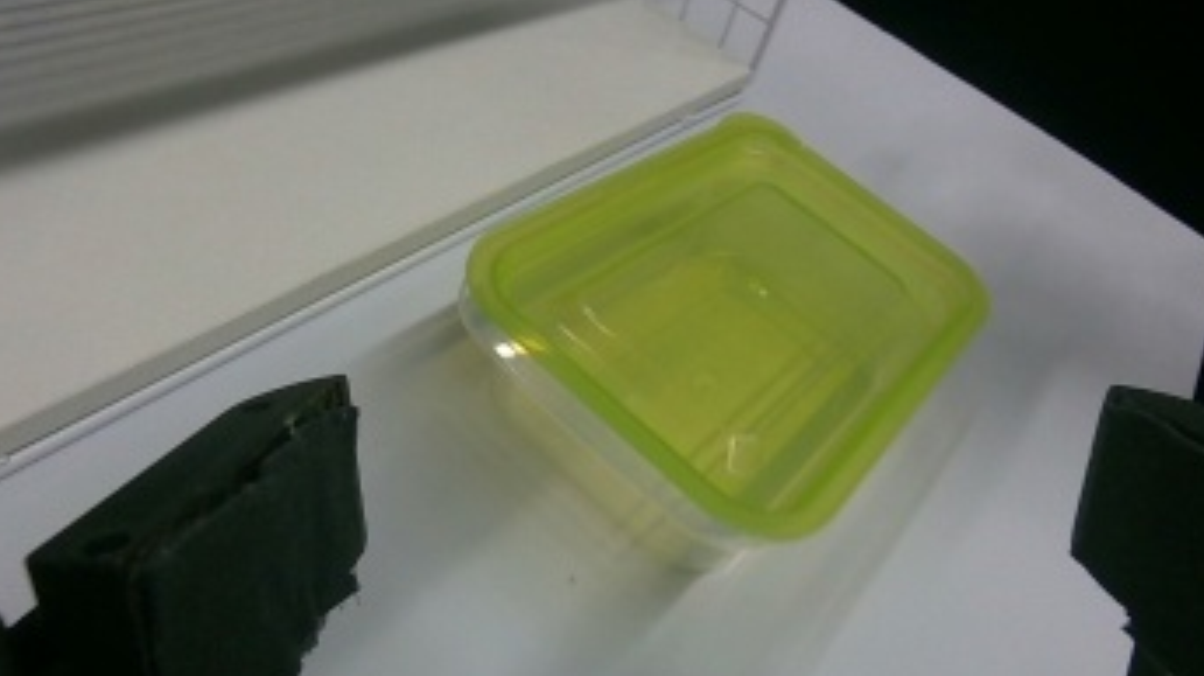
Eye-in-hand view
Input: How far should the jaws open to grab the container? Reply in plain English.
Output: For the container, the width is 4.4 inches.
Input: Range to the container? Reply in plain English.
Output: In this image, the depth of the container is roughly 10.9 inches.
